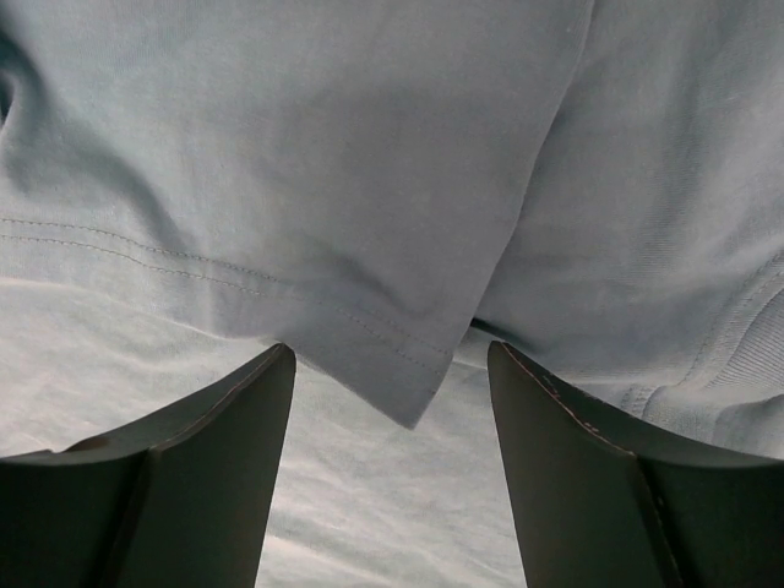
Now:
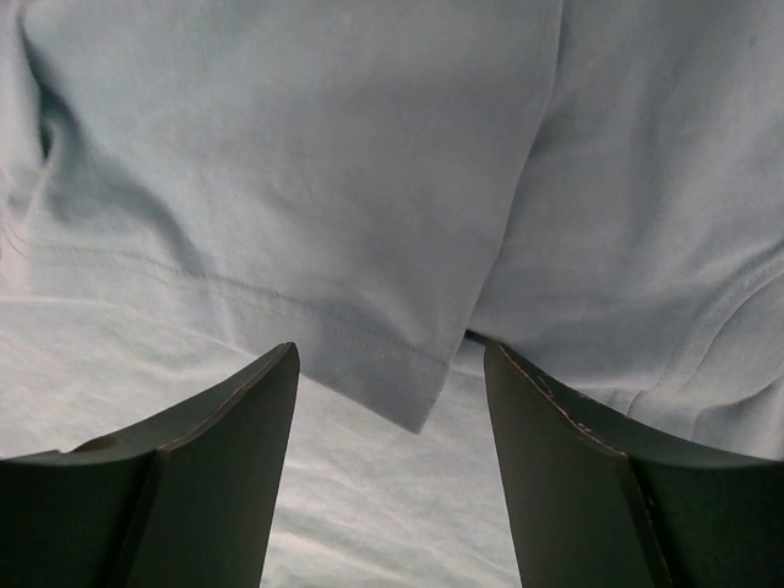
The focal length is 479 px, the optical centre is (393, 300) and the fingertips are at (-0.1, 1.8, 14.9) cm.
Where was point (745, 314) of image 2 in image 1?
[778, 305]
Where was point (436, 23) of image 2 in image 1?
out of view
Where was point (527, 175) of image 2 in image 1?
[548, 148]
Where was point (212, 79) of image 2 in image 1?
[198, 31]
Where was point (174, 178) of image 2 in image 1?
[153, 145]
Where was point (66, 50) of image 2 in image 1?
out of view
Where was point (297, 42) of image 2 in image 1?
out of view
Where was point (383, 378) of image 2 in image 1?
[380, 366]
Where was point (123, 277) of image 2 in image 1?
[93, 256]
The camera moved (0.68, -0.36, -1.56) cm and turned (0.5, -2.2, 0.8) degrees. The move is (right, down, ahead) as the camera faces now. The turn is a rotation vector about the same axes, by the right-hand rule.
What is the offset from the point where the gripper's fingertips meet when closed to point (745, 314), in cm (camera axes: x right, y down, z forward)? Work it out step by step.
Same point in image 1: (778, 305)
Lens distortion: small
With the camera's turn undone = (778, 305) rotated by (-0.5, 2.2, -0.8) degrees = (809, 304)
Parallax in x = 809 - 745 = 64 px
Pixels from centre = 809 - 393 = 416 px
Depth = (focal length · move right - pixels from centre · move ahead) / parallax = (479 · 0.68 - 416 · (-1.56)) / 64 = (325.72 - (-648.96)) / 64 = 974.68 / 64 = 15.2 cm
Right of the camera = (x - centre x) · depth / focal length = (745 - 393) · 15.2 / 479 = 11.2 cm
Down from the camera = (y - centre y) · depth / focal length = (314 - 300) · 15.2 / 479 = 0.4 cm
From the fingertips = (right, down, depth) - fingertips = (11.2, 0.4, 15.2) - (-0.1, 1.8, 14.9) = (11.3, -1.4, 0.3) cm
Between the fingers? no
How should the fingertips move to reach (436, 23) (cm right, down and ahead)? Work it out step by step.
Same point in image 1: out of view, so can't triangulate
Depth ≈ 13.7 cm
Right of the camera = (x - centre x) · depth / focal length = (436 - 393) · 13.7 / 479 = 1.2 cm
Down from the camera = (y - centre y) · depth / focal length = (23 - 300) · 13.7 / 479 = -7.9 cm
From the fingertips = (right, down, depth) - fingertips = (1.2, -7.9, 13.7) - (-0.1, 1.8, 14.9) = (1.3, -9.7, -1.2) cm
Between the fingers? no
